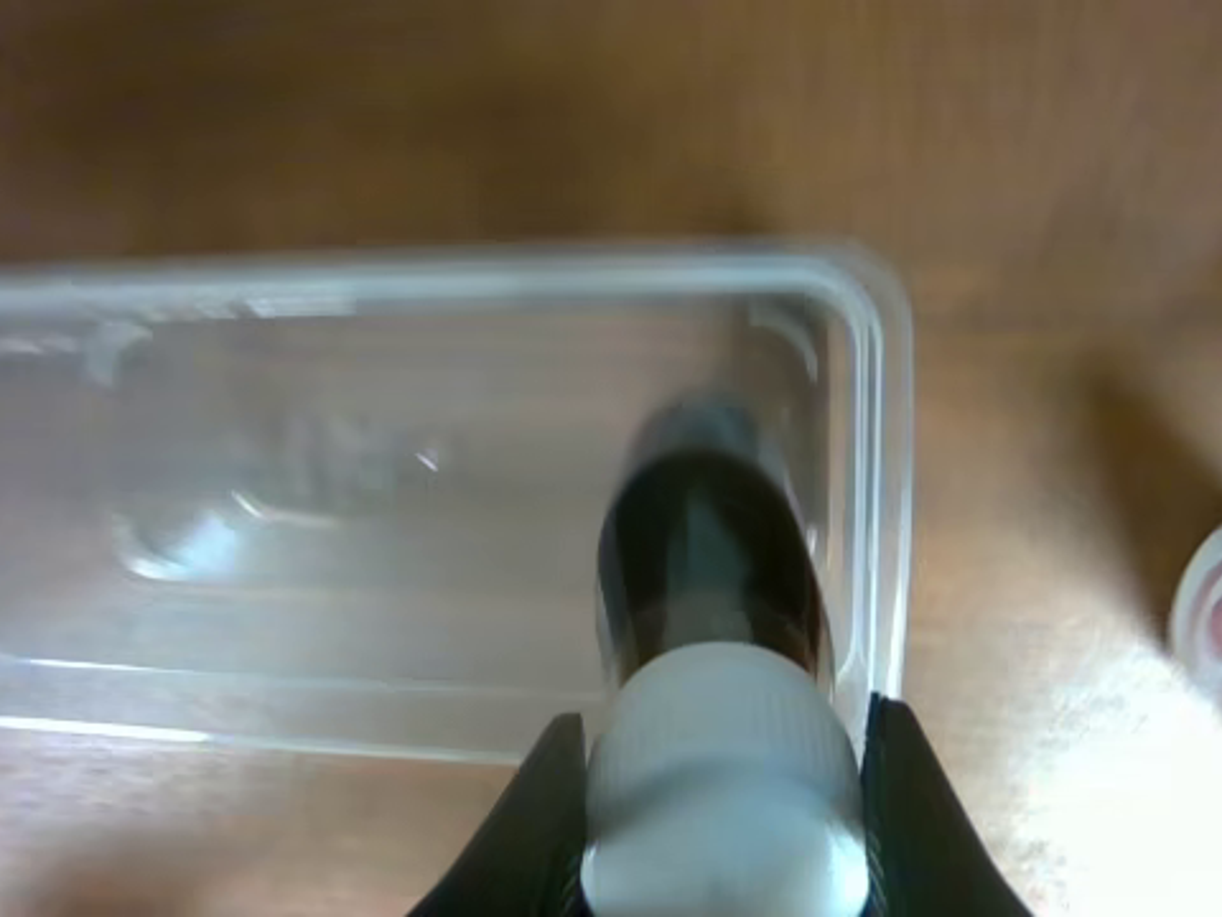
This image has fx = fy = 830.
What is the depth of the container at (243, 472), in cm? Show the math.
Actual size ~ 20.1 cm
Edges: (389, 255), (389, 752)
Size in pixels = 752 - 255 = 497 px
Depth = focal length * actual size / size in pixels = 830 * 20.1 / 497 = 33.6 cm
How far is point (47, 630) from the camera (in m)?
0.35
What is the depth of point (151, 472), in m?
0.33
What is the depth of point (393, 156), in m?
0.29
